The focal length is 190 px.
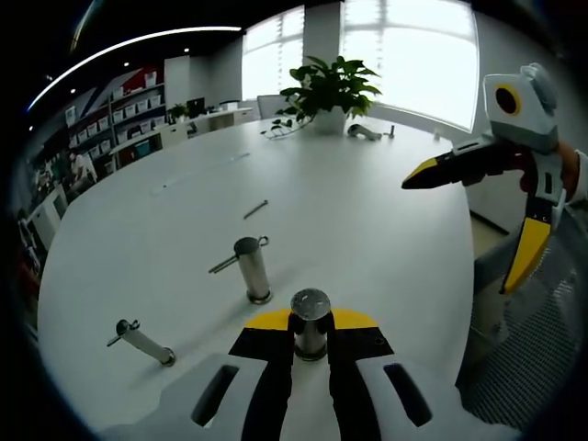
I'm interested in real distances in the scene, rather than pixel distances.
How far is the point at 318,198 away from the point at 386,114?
2252mm

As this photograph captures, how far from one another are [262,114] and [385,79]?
1583 millimetres

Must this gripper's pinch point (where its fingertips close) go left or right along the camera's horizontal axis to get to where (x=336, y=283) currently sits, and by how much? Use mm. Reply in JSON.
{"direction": "right", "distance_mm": 26}

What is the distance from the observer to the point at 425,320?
14.7 cm

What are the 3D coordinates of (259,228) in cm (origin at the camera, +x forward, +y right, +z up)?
(25.5, -6.3, -0.5)

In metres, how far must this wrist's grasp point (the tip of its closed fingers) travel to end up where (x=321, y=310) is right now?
0.031

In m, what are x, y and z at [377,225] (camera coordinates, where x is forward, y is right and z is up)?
(0.265, 0.100, -0.002)

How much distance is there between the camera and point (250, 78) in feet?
10.006

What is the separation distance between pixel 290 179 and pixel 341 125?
53.6 centimetres

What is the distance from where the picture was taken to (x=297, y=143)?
1.984 ft

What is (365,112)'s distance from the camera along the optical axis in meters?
0.798

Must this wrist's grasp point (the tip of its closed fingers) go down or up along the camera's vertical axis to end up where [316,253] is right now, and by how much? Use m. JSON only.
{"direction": "up", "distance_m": 0.026}

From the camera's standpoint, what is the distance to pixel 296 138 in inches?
26.45

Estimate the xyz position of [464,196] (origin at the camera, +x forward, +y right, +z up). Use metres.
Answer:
(0.368, 0.397, 0.071)

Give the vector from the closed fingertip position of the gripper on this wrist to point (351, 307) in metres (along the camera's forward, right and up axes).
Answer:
(0.051, 0.038, -0.019)

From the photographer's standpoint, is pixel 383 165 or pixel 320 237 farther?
pixel 383 165

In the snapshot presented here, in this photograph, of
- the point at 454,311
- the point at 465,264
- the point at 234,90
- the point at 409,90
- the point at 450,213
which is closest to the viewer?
the point at 454,311

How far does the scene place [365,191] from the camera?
0.345 meters

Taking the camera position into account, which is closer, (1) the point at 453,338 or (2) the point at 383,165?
(1) the point at 453,338

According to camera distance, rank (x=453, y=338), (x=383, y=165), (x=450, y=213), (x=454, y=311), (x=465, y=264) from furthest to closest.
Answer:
(x=383, y=165), (x=450, y=213), (x=465, y=264), (x=454, y=311), (x=453, y=338)

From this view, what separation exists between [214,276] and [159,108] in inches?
209.25

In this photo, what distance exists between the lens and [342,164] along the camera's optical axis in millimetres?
454

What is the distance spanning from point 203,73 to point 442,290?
19.826 feet

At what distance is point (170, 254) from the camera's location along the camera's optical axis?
0.682 feet

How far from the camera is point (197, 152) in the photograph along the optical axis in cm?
57.4

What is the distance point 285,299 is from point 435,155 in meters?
0.834

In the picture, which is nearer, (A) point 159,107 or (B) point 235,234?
(B) point 235,234
